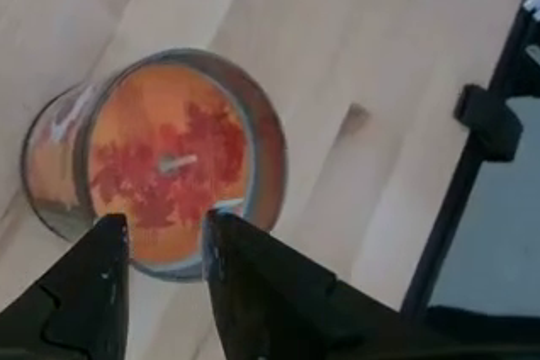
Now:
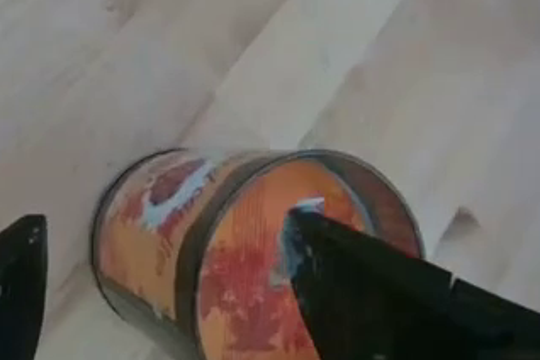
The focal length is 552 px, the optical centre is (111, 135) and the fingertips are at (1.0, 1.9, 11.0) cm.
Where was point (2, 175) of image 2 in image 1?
out of view
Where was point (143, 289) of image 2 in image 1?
[56, 194]
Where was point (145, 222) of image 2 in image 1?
[52, 140]
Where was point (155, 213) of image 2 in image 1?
[58, 130]
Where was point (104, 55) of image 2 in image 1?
[9, 11]
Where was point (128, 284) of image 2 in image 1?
[49, 197]
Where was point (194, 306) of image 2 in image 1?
[89, 191]
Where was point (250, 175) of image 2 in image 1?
[122, 80]
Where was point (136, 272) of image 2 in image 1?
[50, 183]
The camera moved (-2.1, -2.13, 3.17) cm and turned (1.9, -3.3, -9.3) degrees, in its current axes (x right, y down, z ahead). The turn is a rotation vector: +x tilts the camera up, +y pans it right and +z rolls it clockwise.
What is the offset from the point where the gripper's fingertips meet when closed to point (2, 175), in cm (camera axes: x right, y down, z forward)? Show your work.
Same point in image 1: out of view, so can't triangulate
Estimated depth ≈ 21.0 cm
Right of the camera = (x - centre x) · depth / focal length = (2 - 111) · 21.0 / 552 = -4.1 cm
Down from the camera = (y - centre y) · depth / focal length = (175 - 135) · 21.0 / 552 = 1.5 cm
Offset = (right, down, depth) - fingertips = (-4.1, 1.5, 21.0) - (1.0, 1.9, 11.0) = (-5.1, -0.4, 10.0) cm
Would the fingertips close on that exact spot? no
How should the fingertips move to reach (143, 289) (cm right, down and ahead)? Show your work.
Same point in image 1: (56, 194)
Lens distortion: small
With the camera's turn undone = (56, 194) rotated by (-1.9, 3.3, 9.3) degrees = (77, 205)
Shift in y = 205 - 289 = -84 px
Pixels from centre = 205 - 135 = 70 px
Depth = (focal length · move down - pixels from centre · move ahead) / shift = (552 · (-2.13) - 70 · 3.17) / (-84) = (-1175.76 - 221.9) / (-84) = -1397.66 / (-84) = 16.6 cm
Right of the camera = (x - centre x) · depth / focal length = (143 - 111) · 16.6 / 552 = 1.0 cm
Down from the camera = (y - centre y) · depth / focal length = (289 - 135) · 16.6 / 552 = 4.6 cm
Offset = (right, down, depth) - fingertips = (1.0, 4.6, 16.6) - (1.0, 1.9, 11.0) = (0.0, 2.7, 5.6) cm
Would the fingertips close on that exact spot? no
